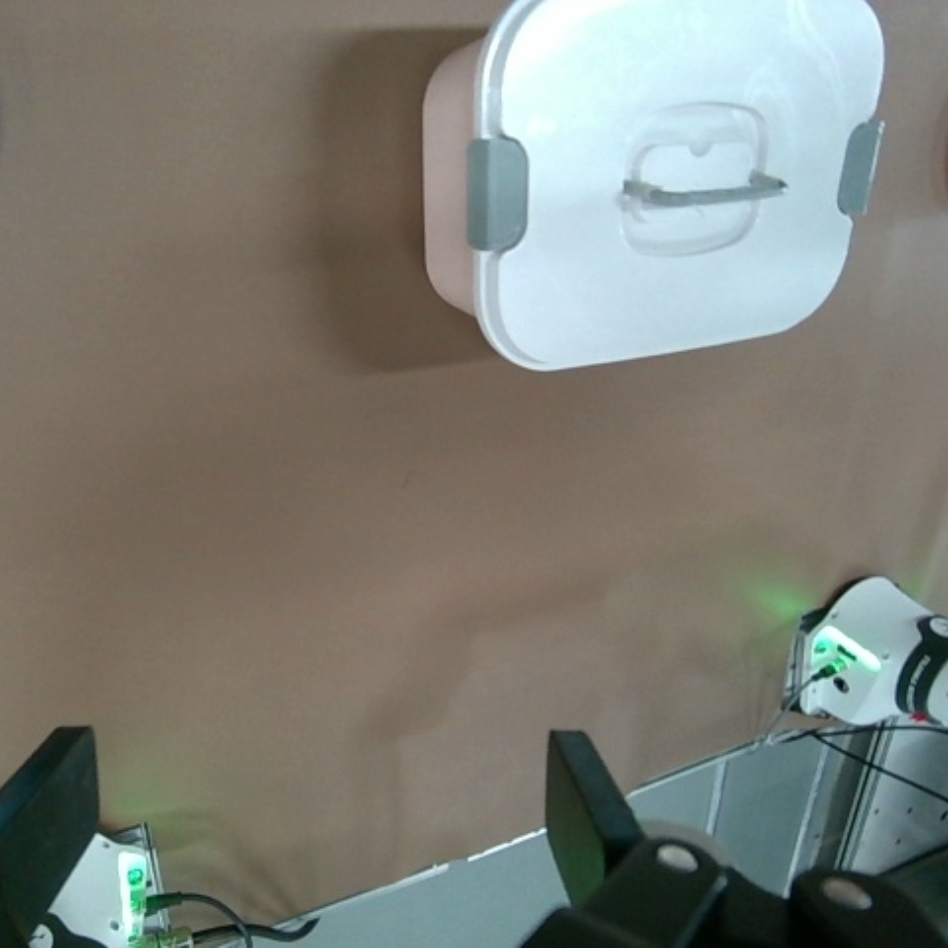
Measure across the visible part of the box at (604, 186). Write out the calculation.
Real size ≈ 33.6 cm
Opposite edges: (425, 186), (871, 186)
Size in pixels = 871 − 425 = 446 px
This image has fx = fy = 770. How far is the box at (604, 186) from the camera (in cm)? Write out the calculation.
Depth = focal length × real size / size in pixels = 770 × 33.6 / 446 = 58.0 cm
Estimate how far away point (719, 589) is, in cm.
92.6
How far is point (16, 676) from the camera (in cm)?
63.2
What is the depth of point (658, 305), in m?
0.546
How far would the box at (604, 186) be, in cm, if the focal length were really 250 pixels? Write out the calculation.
Depth = focal length × real size / size in pixels = 250 × 33.6 / 446 = 18.8 cm
